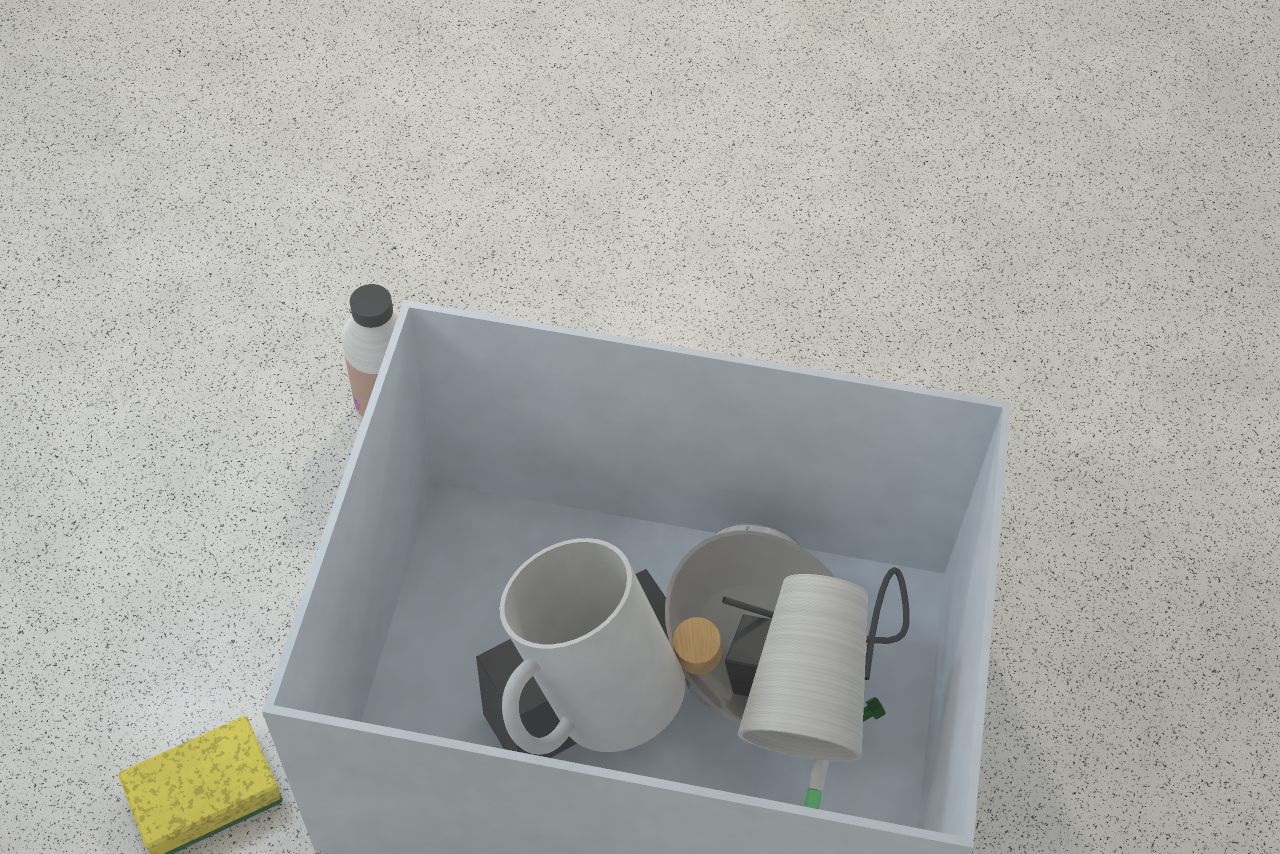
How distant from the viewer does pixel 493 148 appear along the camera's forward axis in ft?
4.923

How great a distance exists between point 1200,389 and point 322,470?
699 millimetres

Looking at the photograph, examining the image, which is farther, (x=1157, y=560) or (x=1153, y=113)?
(x=1153, y=113)

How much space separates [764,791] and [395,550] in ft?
1.008

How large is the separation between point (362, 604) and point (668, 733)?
232 millimetres

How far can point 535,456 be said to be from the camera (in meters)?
1.244

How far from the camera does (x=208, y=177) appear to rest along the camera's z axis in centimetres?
147.4

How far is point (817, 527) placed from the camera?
1250mm

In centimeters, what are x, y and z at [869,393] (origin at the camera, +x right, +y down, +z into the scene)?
(14.8, -2.2, 110.4)

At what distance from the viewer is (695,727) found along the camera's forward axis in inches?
47.05

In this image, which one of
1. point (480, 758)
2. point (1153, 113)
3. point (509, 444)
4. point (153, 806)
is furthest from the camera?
point (1153, 113)

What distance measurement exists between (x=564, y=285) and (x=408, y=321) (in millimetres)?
306

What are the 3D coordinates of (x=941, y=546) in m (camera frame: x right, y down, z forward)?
(0.218, 0.087, 1.239)

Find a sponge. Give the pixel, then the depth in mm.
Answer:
(200, 787), 1135 mm

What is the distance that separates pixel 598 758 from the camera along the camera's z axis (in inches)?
46.47

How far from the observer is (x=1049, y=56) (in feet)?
5.188

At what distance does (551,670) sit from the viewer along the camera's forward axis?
100.9 cm

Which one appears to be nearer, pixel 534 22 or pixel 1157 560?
pixel 1157 560
